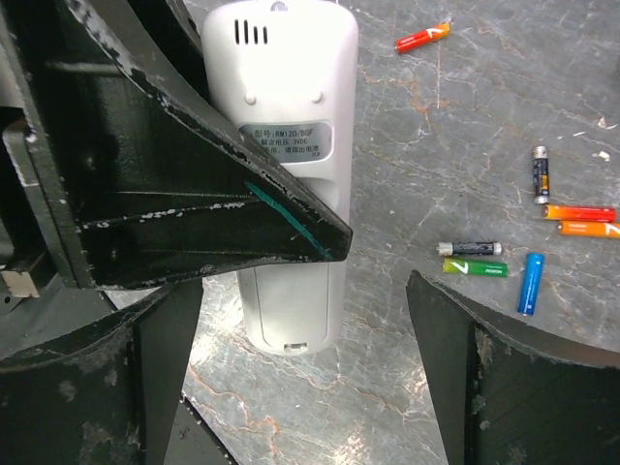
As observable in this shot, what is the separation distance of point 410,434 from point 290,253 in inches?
8.13

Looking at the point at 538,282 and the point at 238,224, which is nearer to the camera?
the point at 238,224

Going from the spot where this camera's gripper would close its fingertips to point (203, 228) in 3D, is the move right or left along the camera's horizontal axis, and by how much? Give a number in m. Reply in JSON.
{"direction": "left", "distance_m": 0.030}

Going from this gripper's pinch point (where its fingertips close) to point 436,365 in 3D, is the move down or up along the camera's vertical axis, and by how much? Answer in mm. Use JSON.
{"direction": "down", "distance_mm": 23}

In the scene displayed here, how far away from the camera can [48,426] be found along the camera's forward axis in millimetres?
62

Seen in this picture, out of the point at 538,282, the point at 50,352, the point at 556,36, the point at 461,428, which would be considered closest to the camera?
the point at 50,352

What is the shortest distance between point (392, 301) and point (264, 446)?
144 millimetres

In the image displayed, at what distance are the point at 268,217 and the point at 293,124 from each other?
0.095ft

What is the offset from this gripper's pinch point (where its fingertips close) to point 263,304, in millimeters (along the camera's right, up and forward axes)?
(-15, -10, 2)

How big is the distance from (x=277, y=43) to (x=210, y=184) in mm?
43

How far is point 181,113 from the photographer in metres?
0.091

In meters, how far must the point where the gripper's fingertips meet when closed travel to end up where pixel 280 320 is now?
0.020

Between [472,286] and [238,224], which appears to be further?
[472,286]

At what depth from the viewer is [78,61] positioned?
85 millimetres

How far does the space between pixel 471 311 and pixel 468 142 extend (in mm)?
226

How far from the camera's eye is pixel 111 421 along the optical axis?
0.082 meters

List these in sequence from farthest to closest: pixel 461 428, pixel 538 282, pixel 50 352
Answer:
pixel 538 282 > pixel 461 428 > pixel 50 352

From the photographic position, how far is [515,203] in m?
0.277

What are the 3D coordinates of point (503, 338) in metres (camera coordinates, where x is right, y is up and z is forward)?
(0.043, -0.023, 0.083)

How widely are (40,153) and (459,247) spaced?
25.2 centimetres

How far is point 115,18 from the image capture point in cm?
7.9

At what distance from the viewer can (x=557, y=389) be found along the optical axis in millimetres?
62

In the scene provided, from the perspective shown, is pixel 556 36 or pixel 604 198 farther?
pixel 556 36

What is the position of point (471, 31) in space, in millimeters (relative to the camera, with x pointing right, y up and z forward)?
(133, 165, 306)

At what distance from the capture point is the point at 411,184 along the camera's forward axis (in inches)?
11.57

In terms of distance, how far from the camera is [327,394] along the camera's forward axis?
278 mm

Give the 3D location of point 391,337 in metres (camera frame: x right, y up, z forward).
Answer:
(0.061, -0.077, 0.277)
